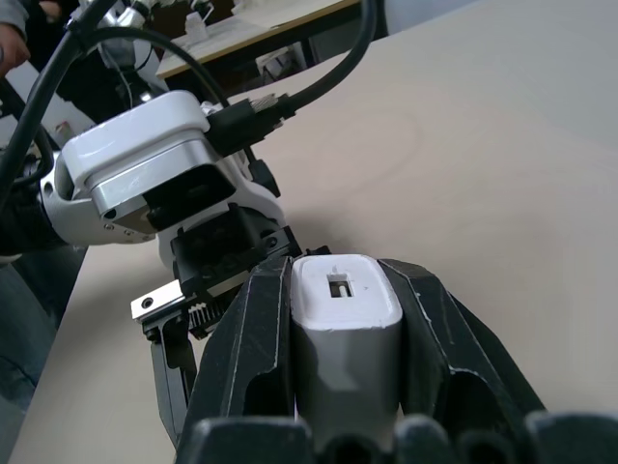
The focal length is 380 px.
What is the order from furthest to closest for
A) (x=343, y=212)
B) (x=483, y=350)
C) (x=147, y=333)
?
(x=343, y=212) → (x=147, y=333) → (x=483, y=350)

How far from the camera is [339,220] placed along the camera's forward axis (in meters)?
0.281

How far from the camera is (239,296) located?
0.076 metres

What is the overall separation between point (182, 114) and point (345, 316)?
82mm

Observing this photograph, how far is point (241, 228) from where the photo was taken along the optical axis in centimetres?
16.0

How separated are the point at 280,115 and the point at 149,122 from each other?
0.155 ft

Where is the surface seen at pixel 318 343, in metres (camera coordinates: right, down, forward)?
(0.003, 0.021, 0.071)

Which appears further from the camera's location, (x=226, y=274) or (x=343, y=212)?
(x=343, y=212)

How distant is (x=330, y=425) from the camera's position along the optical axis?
7.6 centimetres

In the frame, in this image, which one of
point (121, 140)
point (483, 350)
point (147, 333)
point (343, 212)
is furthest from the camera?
point (343, 212)

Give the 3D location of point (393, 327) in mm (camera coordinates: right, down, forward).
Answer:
(17, 18, 71)

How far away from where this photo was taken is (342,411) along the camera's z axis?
7.5 cm

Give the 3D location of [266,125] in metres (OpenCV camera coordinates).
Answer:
(-0.014, -0.039, 0.139)

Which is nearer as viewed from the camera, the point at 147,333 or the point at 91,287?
the point at 147,333

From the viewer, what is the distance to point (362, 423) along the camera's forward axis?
76 millimetres

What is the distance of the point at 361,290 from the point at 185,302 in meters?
0.101

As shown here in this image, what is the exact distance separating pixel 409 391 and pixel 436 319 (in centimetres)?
1.6

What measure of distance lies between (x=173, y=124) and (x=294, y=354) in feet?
0.261

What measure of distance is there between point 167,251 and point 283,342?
13.0 cm

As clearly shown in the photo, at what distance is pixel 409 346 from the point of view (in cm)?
7.2

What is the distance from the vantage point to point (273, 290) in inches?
2.97

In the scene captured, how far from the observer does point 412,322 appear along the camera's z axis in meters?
0.071
